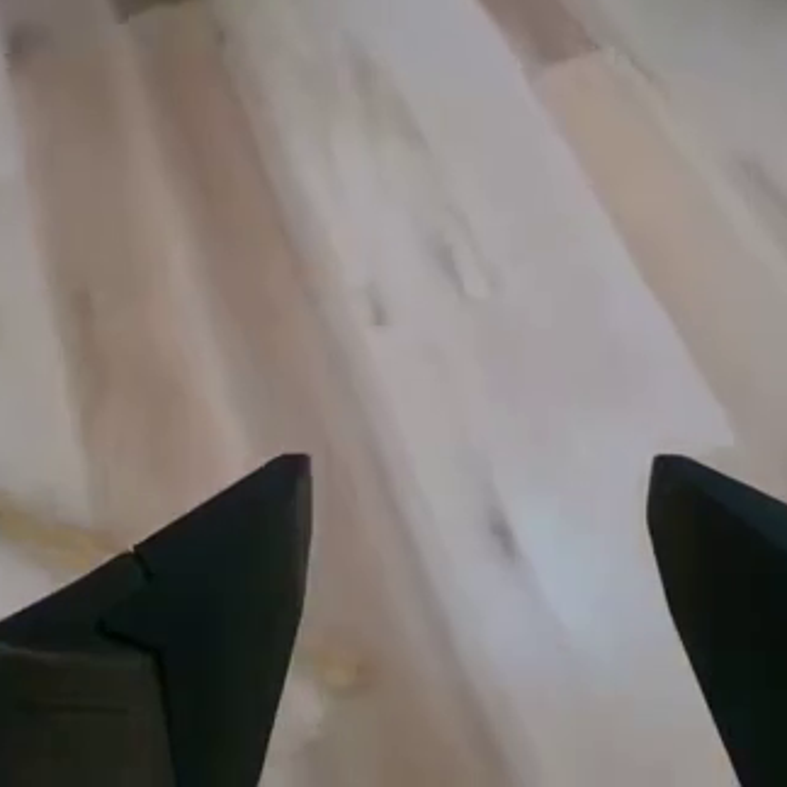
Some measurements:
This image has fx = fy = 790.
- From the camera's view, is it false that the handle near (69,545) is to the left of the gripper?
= no
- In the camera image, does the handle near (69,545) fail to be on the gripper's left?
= no
